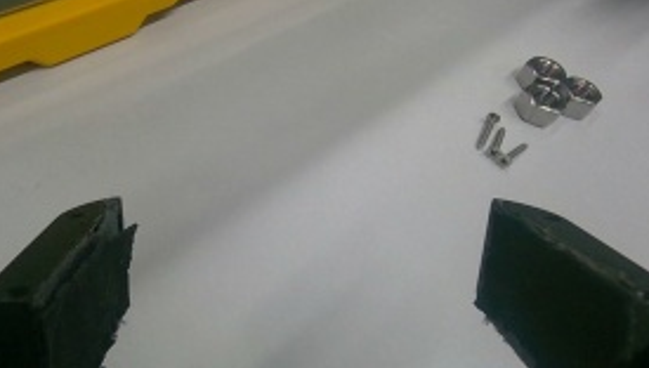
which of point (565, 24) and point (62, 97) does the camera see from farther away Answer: Point (565, 24)
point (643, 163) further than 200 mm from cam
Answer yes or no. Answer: Yes
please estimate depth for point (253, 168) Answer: Approx. 228 mm
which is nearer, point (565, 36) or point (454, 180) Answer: Point (454, 180)
